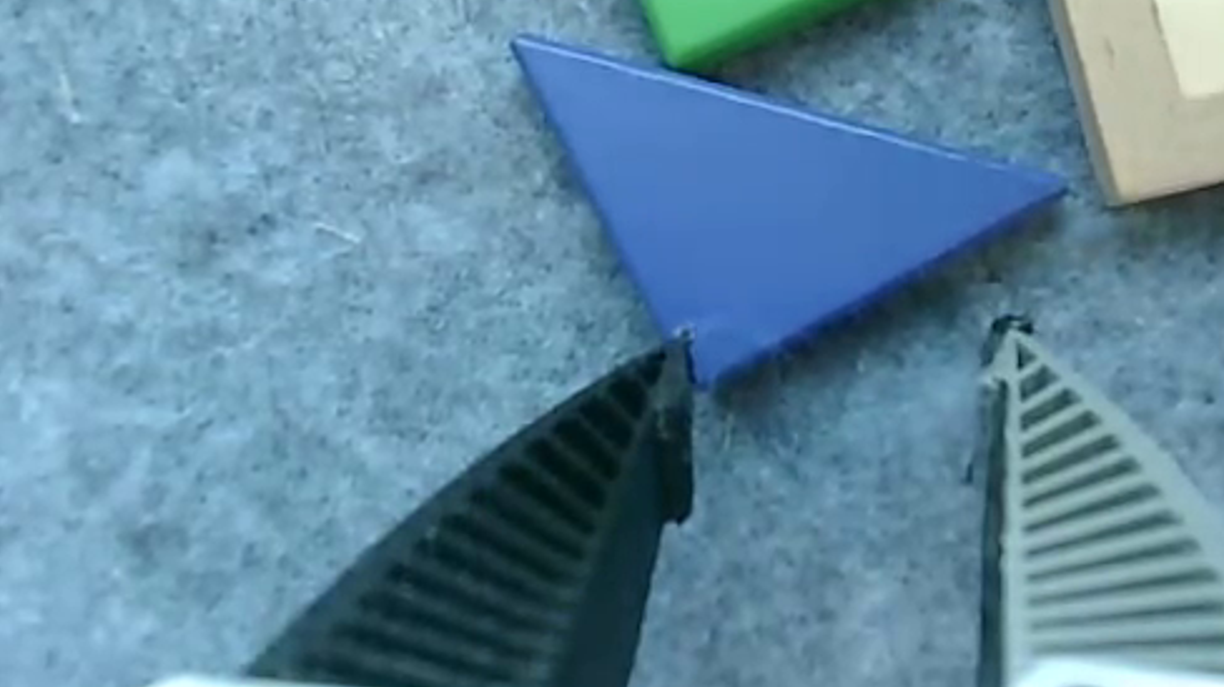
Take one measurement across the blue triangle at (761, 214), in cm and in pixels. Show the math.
Actual span ~ 3.0 cm
Edge pixels: (718, 376), (791, 108)
Span in pixels = sqrt((791 - 718)**2 + (376 - 108)**2) = 278 px
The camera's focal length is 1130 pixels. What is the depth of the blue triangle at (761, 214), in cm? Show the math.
Depth = focal length * actual span / span in pixels = 1130 * 3.0 / 278 = 12.2 cm
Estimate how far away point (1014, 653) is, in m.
0.078
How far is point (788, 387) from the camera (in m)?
0.131
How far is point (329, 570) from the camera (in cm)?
13.5
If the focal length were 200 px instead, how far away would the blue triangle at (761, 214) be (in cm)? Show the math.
Depth = focal length * actual span / span in pixels = 200 * 3.0 / 278 = 2.2 cm
